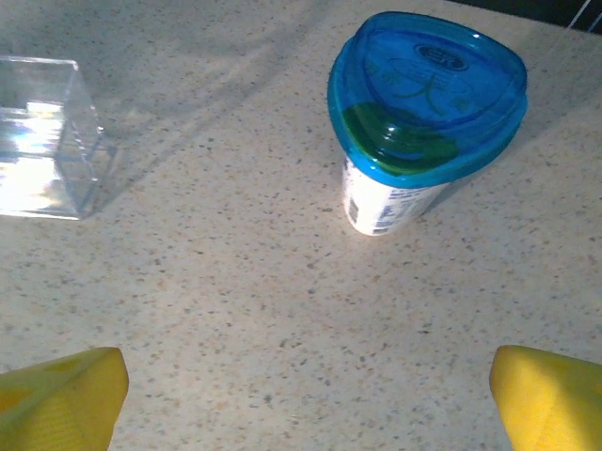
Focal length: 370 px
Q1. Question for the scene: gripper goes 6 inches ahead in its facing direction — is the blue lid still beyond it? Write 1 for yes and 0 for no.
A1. 0

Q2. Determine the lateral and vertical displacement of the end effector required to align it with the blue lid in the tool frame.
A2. right 2.3 inches; up 2.0 inches

